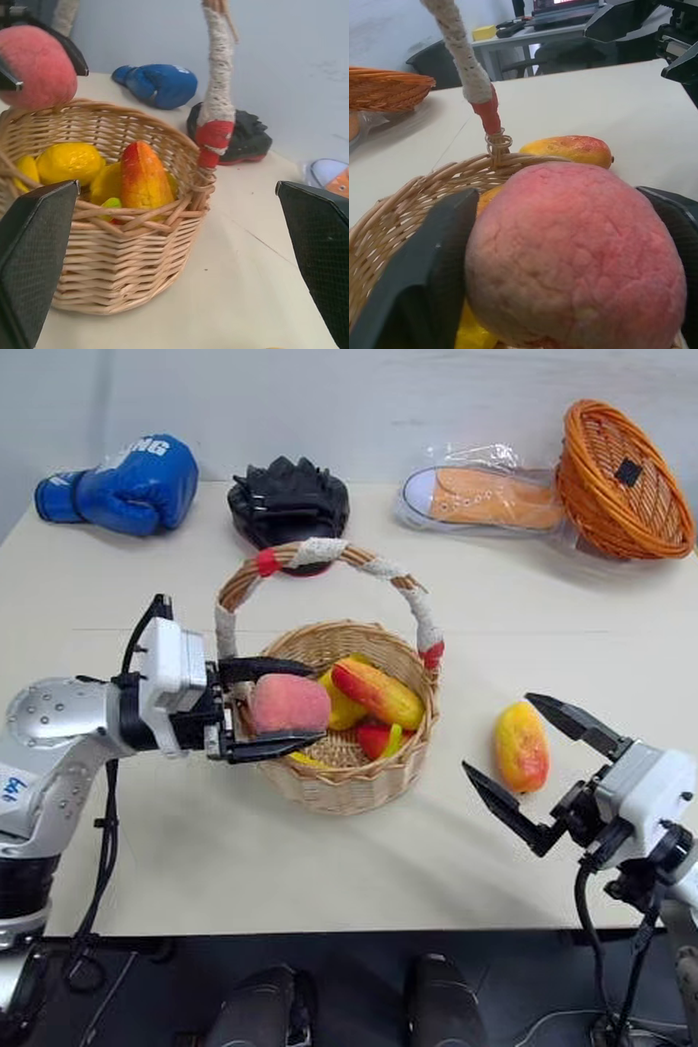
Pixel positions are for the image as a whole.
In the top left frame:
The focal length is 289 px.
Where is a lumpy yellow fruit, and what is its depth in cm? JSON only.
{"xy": [68, 161], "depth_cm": 29.7}
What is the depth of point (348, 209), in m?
0.070
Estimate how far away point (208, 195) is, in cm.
21.9
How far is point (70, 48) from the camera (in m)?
0.238
